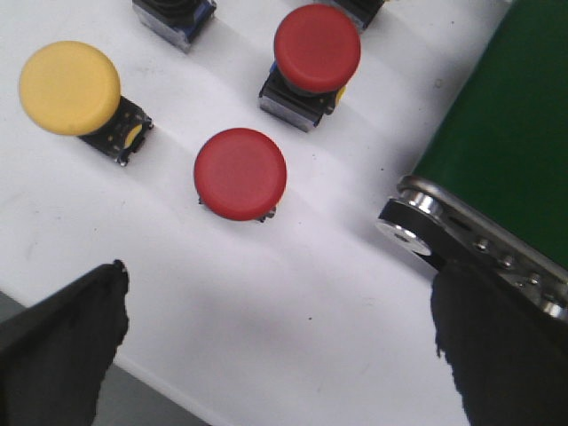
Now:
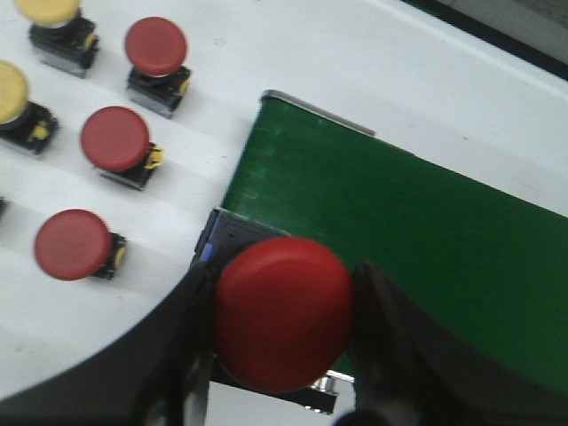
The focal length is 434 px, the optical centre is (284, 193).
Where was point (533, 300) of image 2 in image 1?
out of view
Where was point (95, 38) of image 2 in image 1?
out of view
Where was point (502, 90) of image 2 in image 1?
out of view
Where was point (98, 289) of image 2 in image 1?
[290, 139]
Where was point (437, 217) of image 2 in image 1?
out of view
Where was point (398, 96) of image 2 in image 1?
out of view
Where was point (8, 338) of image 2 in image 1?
[189, 165]
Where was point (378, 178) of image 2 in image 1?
out of view
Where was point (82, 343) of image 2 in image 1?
hidden
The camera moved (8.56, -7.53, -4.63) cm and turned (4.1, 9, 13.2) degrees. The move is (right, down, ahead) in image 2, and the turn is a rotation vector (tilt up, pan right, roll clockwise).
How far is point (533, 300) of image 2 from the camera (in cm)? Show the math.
Match in image 1: out of view, so can't triangulate
Depth by eye ≈ 29.9 cm
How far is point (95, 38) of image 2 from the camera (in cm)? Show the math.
Match in image 1: out of view, so can't triangulate
Depth by eye ≈ 31.3 cm
